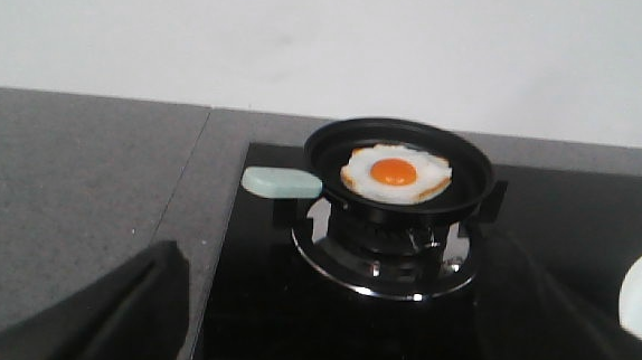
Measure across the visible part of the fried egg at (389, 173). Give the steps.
Actual span ~ 9.3 cm
Opposite edges: (345, 166), (448, 183)
Span in the image = sqrt((448 - 345)**2 + (183 - 166)**2) = 104 px
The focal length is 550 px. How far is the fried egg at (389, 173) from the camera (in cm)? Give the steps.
Distance from the camera = focal length * actual span / span in the image = 550 * 9.3 / 104 = 49.2 cm
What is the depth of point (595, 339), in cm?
7.8
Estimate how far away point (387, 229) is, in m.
0.462
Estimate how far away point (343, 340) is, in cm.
39.9
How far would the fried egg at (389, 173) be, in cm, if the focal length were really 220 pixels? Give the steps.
Distance from the camera = focal length * actual span / span in the image = 220 * 9.3 / 104 = 19.7 cm
